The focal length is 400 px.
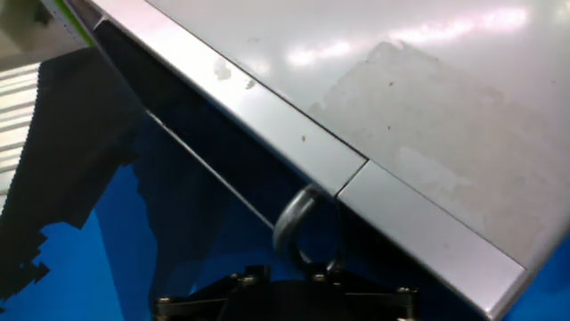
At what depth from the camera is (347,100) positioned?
196 mm

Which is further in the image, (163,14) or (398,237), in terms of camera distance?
(163,14)

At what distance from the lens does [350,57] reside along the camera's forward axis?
0.203 metres

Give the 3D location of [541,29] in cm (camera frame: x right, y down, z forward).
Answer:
(12.1, -6.5, 19.2)

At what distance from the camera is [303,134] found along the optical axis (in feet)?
0.639

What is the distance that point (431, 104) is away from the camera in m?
0.189

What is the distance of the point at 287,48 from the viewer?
210mm

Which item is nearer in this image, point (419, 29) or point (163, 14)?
point (419, 29)

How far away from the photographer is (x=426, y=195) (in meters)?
0.177

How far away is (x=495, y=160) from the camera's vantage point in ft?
0.580

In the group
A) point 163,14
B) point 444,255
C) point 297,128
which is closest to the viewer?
point 444,255

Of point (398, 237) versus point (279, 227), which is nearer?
point (398, 237)

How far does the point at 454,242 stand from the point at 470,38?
0.099m

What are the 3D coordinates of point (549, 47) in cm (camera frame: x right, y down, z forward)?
(12.3, -5.6, 18.9)

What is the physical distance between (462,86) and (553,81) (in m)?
0.040

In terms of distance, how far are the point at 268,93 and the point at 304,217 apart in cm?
7.0

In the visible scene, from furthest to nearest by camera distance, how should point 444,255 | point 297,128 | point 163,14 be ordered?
point 163,14, point 297,128, point 444,255

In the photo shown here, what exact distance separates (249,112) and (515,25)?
0.136 metres

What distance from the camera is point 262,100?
0.204 m

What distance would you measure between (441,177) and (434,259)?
36 millimetres

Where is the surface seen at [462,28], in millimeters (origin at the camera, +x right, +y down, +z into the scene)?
(86, -67, 198)

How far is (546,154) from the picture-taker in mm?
174

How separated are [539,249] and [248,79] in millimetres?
152
